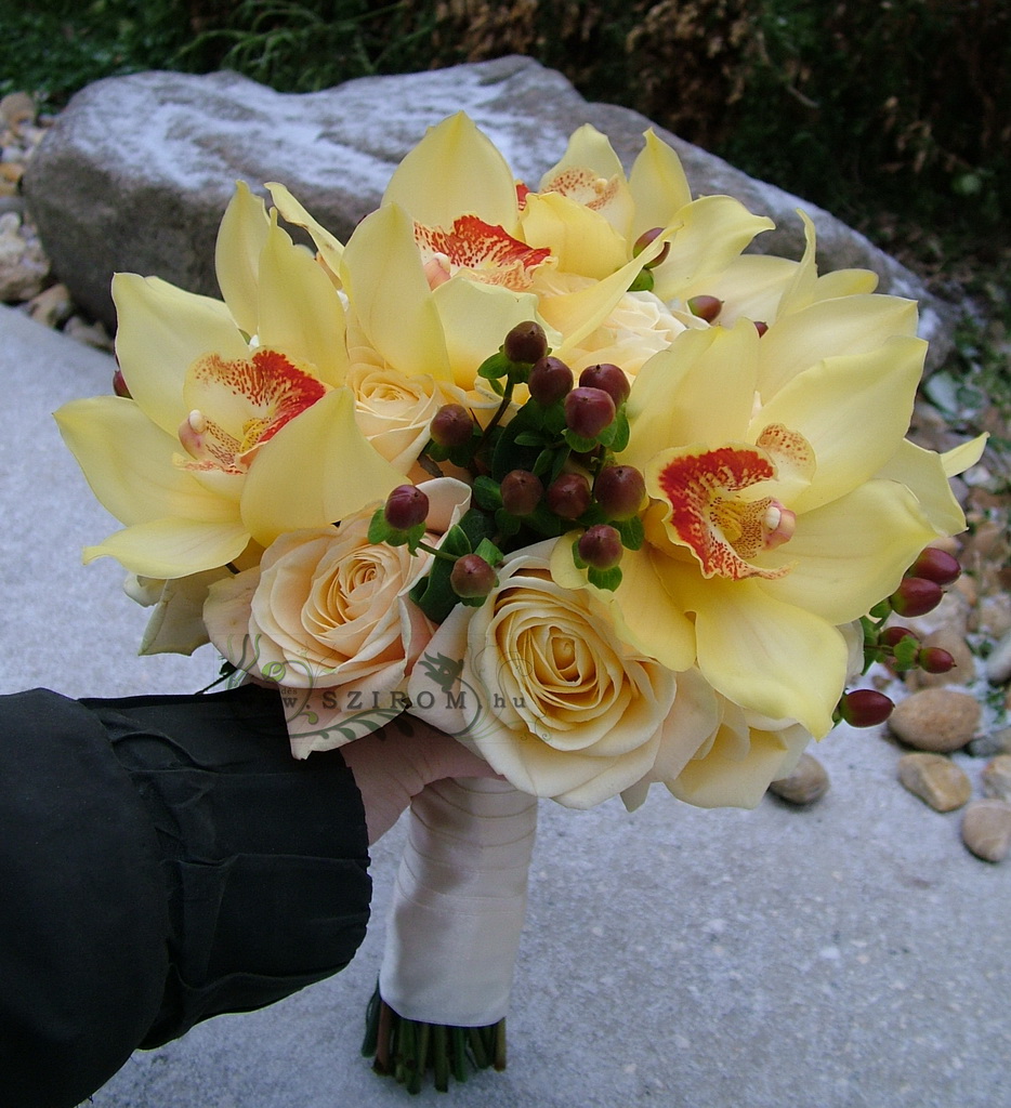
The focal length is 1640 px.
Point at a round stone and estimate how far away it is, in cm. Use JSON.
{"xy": [935, 720], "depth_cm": 82.9}
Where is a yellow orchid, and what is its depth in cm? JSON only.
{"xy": [772, 508], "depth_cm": 43.6}
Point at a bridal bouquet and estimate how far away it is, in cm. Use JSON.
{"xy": [523, 506], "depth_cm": 43.7}
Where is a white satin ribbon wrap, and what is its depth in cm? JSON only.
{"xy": [459, 902], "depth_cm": 56.4}
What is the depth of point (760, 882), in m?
0.721
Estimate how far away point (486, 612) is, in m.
0.442
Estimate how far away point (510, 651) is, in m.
0.442
